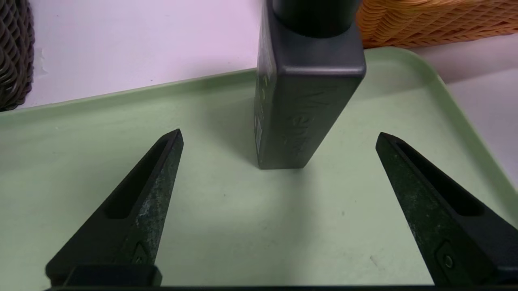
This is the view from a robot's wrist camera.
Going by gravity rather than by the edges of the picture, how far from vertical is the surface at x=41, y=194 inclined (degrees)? 90°
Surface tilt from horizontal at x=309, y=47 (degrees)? 4°
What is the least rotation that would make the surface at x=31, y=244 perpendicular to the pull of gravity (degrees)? 0°
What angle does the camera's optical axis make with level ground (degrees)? 64°
